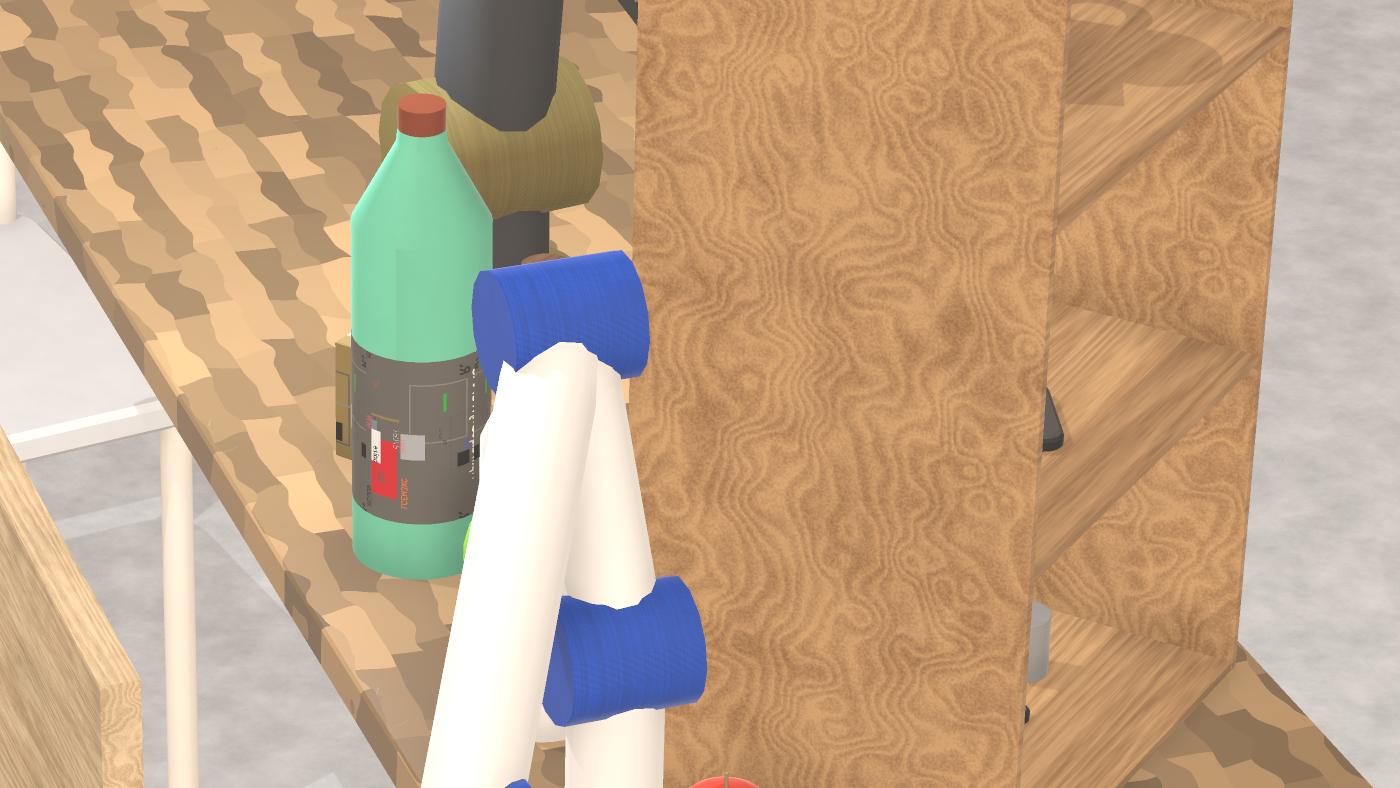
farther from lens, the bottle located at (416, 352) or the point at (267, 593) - The point at (267, 593)
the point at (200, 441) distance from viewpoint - 3.4 m
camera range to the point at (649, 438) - 2.9 m
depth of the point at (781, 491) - 2.9 m
